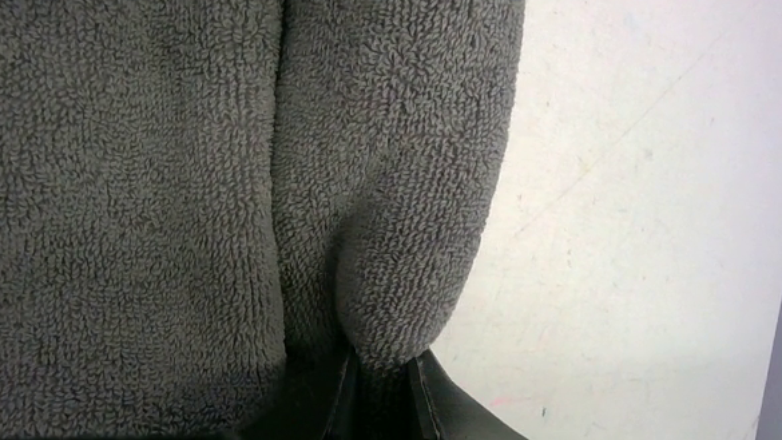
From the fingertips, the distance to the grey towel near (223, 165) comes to 7 cm.
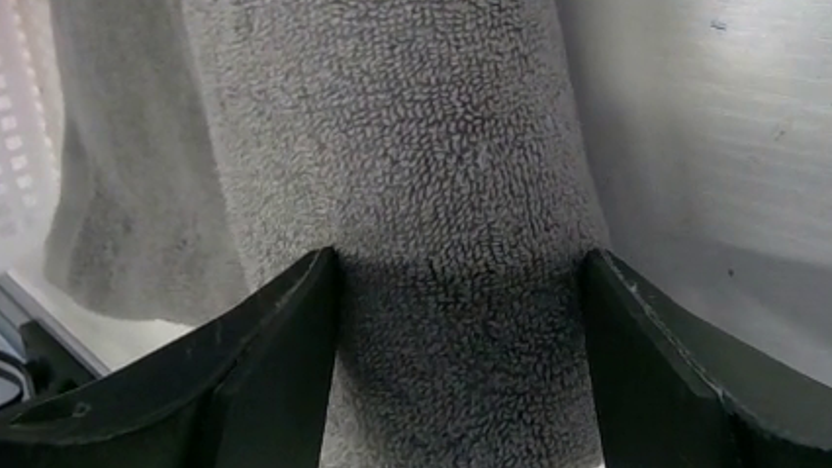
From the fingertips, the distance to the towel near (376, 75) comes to 4 cm.
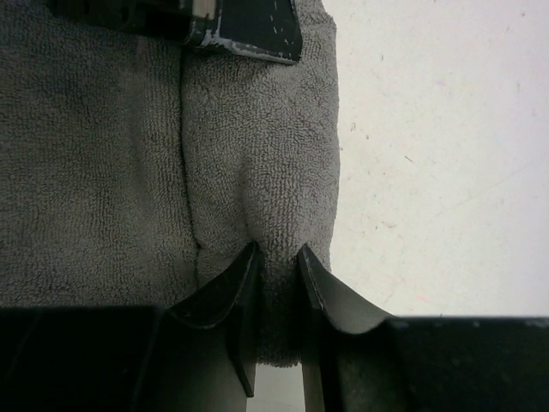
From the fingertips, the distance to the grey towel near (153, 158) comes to 7 cm.
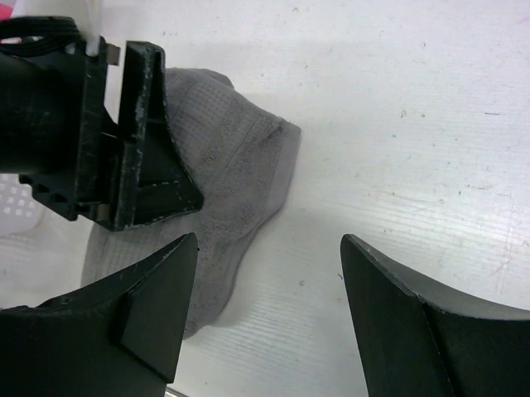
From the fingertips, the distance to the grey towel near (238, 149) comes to 11 cm.
